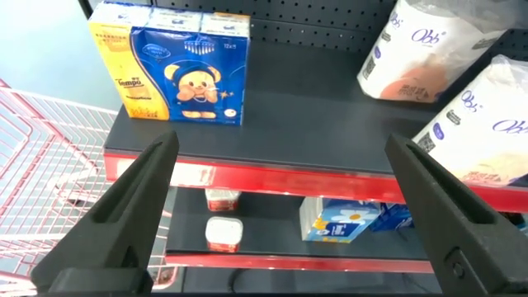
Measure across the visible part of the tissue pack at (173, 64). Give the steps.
Actual size ≈ 16.0 cm
Endpoints: (103, 58), (245, 71)
Size in the image = sqrt((245 - 103)^2 + (71 - 58)^2) = 143 px
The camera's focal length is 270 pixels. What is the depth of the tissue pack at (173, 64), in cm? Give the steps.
Distance = focal length * actual size / size in the image = 270 * 16.0 / 143 = 30.2 cm
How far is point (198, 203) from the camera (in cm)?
75.3
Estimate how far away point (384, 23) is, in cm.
51.2
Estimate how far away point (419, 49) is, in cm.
37.7
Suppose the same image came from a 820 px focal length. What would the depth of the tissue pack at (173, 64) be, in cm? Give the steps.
Distance = focal length * actual size / size in the image = 820 * 16.0 / 143 = 91.7 cm
